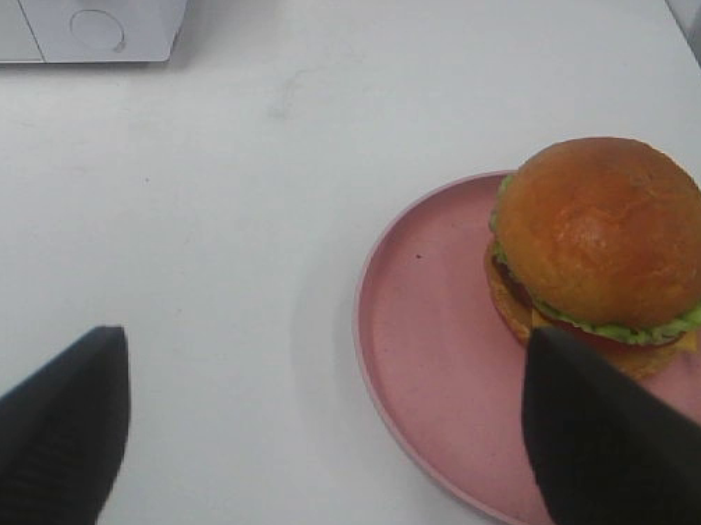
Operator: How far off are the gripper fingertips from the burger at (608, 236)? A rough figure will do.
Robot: approximately 8 inches
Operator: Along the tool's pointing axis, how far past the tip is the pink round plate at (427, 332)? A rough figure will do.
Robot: approximately 9 inches
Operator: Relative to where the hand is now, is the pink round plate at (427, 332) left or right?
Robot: right
